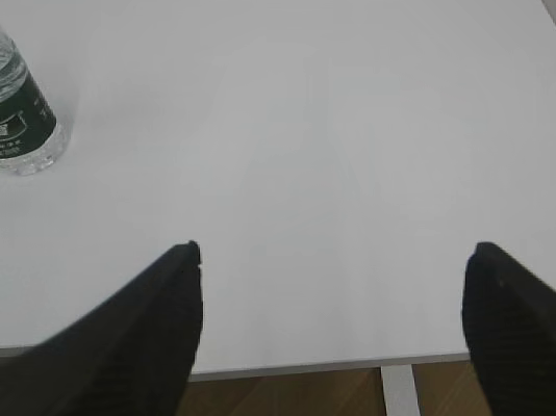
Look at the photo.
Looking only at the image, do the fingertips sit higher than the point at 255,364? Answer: Yes.
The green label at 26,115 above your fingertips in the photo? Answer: Yes.
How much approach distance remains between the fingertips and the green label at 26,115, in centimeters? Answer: Approx. 25.7 centimeters.
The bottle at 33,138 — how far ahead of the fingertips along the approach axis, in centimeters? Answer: Approx. 26.3 centimeters.
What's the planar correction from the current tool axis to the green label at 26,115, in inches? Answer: Left: 8.5 inches and down: 2.2 inches.
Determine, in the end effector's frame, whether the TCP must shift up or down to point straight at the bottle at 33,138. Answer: Down.
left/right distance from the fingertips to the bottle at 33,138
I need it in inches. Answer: Left: 8.6 inches.
